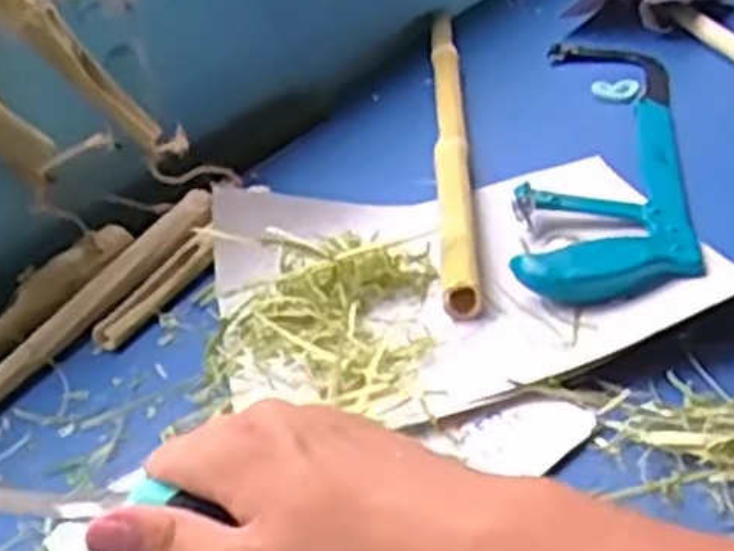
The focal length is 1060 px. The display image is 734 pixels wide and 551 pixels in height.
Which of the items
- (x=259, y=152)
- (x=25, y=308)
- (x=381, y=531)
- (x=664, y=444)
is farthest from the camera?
(x=259, y=152)

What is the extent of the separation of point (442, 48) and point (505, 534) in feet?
2.13

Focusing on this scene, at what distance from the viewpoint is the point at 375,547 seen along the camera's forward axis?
1.076 ft

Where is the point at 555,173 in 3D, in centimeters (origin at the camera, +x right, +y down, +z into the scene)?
(13.5, -7.3, 75.6)

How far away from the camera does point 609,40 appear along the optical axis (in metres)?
0.92

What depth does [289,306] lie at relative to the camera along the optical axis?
0.60 metres

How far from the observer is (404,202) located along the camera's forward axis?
0.75 m

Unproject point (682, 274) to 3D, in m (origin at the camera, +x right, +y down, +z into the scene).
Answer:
(0.183, 0.000, 0.608)

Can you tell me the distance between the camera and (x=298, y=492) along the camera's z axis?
1.116 ft

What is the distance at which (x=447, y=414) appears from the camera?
0.52 metres

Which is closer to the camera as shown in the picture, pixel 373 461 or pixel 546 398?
pixel 373 461

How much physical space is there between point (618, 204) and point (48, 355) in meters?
0.36

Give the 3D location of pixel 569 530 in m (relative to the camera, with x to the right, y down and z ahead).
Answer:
(0.064, 0.081, 0.335)

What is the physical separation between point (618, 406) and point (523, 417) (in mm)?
47

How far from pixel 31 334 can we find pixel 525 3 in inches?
25.35

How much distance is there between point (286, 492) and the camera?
340 millimetres

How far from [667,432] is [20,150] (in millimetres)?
372

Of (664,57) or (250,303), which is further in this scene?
(664,57)

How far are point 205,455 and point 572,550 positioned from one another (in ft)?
0.41

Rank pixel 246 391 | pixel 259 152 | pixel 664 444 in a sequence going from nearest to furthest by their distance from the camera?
pixel 664 444 → pixel 246 391 → pixel 259 152

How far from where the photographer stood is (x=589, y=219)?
0.66 metres

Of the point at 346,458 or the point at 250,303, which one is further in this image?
the point at 250,303

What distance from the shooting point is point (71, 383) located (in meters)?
0.59
